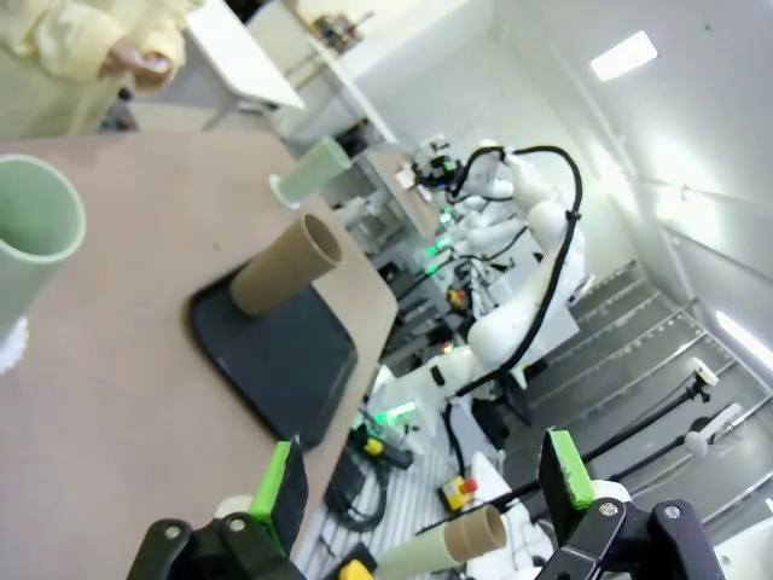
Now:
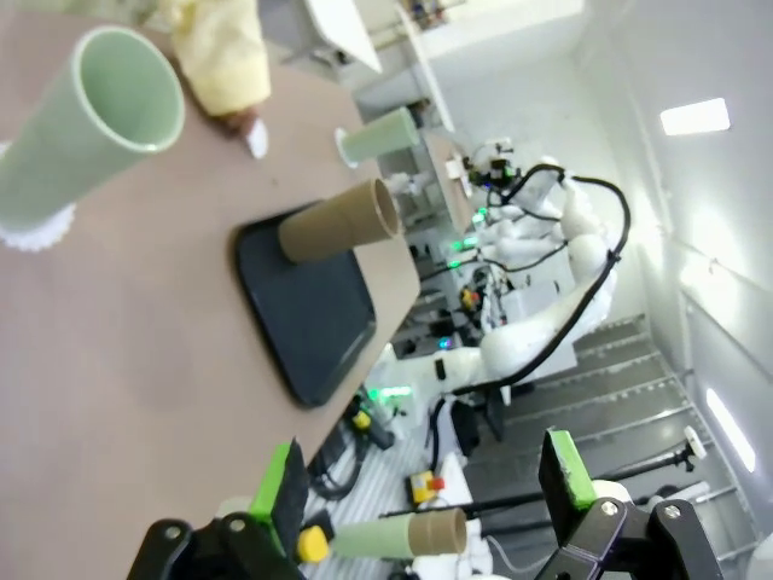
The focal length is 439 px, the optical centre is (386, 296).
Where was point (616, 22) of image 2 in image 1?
out of view
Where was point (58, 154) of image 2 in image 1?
out of view
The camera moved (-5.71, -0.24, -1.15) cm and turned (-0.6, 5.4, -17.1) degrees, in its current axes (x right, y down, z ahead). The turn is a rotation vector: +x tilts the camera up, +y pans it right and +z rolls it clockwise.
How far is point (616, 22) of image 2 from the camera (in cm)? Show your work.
Same point in image 1: out of view, so can't triangulate
Estimated depth ≈ 338.4 cm
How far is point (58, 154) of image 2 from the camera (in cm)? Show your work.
Same point in image 1: out of view, so can't triangulate
Estimated depth ≈ 19.2 cm
